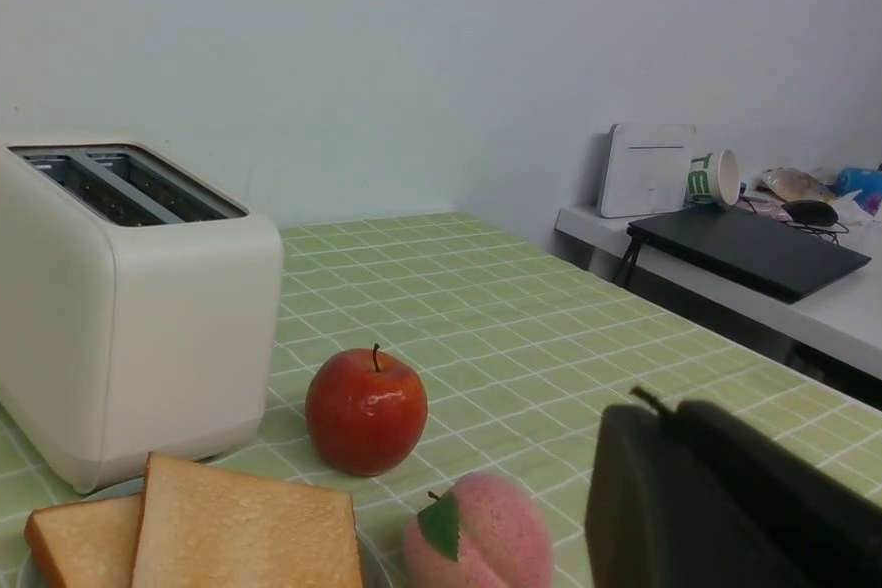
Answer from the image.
Q1. How much is the width of the red apple?
A1. 8.0 centimetres.

Q2. How far away does the slice at pixel column 240, row 531 sit from the point where this was shot?
A2. 44.8 centimetres.

Q3. When you look at this picture and think about how far things are from the camera, which would you say is nearer, the white bread machine or the red apple?
A3. The white bread machine.

Q4. Measure the red apple at pixel column 365, row 396 to the white bread machine at pixel column 111, row 269, straight line.
A4. 19.2 centimetres.

